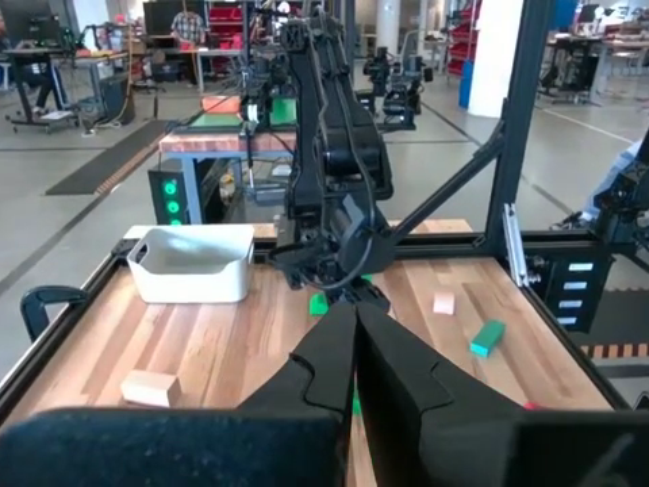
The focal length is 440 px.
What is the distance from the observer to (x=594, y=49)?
5171mm

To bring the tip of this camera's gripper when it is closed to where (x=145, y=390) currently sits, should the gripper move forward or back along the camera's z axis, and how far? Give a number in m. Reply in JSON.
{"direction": "forward", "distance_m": 0.410}

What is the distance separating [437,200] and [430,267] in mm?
124

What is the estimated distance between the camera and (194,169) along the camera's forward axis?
183.3 centimetres

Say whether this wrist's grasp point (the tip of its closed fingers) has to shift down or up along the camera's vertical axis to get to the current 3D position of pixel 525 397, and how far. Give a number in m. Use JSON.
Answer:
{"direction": "down", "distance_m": 0.170}

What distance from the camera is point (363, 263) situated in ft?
1.551

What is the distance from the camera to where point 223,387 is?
0.557 metres

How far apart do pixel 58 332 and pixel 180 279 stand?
0.617ft

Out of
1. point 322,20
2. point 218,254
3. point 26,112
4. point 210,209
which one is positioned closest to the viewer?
point 322,20

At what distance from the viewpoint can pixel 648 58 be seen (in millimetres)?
5173

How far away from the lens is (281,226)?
94.6 centimetres

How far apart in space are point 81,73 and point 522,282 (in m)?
6.091

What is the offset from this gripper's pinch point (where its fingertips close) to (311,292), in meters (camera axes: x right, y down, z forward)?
(-0.032, 0.065, 0.645)

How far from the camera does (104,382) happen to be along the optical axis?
1.851 feet

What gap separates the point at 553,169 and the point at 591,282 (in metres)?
3.324

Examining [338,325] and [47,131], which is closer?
[338,325]

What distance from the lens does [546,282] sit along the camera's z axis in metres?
0.877

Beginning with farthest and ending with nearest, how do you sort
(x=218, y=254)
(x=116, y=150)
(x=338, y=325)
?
(x=116, y=150)
(x=218, y=254)
(x=338, y=325)

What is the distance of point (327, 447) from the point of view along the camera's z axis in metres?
0.035

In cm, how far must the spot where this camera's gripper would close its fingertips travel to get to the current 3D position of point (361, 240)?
35.8

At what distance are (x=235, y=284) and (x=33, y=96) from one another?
614.3cm

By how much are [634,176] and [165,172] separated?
7.045 feet

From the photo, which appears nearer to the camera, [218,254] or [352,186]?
[352,186]

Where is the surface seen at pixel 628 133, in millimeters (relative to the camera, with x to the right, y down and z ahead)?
(3220, -1169, 4647)

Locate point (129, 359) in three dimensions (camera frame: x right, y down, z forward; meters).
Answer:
(-0.273, 0.161, 0.604)

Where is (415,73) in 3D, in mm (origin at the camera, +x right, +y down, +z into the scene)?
(372, -693, 1795)
